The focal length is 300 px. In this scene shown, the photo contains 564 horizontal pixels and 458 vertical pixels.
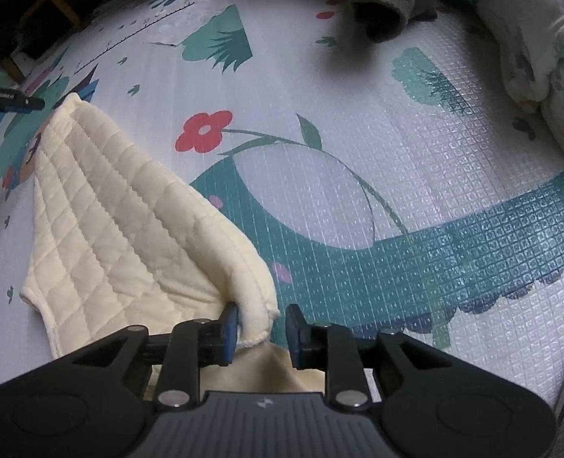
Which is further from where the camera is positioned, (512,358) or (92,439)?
(512,358)

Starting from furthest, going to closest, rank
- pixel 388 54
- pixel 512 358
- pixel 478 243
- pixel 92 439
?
1. pixel 388 54
2. pixel 478 243
3. pixel 512 358
4. pixel 92 439

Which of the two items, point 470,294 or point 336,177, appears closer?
point 470,294

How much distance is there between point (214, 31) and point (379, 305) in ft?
1.300

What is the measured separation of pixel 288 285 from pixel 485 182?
153 millimetres

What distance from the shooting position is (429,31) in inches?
9.89

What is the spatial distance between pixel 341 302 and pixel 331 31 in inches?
11.19

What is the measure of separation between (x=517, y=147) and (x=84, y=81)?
2.089 ft

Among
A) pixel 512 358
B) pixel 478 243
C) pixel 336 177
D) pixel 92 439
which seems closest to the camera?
pixel 92 439

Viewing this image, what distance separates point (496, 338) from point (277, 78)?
27.3 centimetres

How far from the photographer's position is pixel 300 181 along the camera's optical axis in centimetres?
20.8

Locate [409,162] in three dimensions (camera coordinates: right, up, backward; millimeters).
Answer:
(88, 47, -195)

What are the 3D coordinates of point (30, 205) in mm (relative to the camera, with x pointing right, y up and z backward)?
(-332, 35, -301)

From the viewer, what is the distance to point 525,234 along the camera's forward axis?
15.2 cm

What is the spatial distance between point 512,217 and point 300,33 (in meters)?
0.281

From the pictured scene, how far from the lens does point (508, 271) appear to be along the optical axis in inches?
5.78

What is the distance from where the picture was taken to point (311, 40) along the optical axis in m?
0.282

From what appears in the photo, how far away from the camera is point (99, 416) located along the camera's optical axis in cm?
4.3

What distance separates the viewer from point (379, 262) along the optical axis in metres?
0.172

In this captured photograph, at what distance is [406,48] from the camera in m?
0.245

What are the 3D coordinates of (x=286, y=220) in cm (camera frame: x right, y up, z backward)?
(0.3, 0.5, -19.8)

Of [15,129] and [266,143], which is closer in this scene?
[266,143]

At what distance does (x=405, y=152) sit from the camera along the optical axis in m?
0.198
